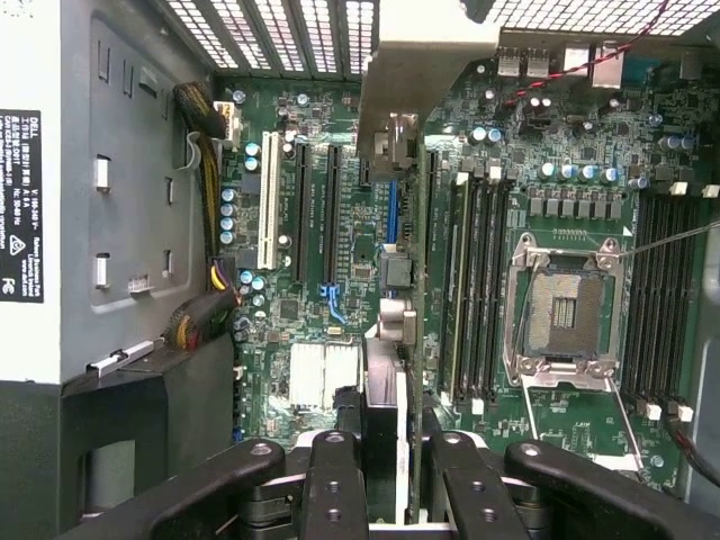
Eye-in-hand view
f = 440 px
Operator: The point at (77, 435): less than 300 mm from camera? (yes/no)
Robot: Yes.
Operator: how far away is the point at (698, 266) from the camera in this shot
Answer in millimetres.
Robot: That's 291 mm.
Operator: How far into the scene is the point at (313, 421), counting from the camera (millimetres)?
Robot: It's about 297 mm away.
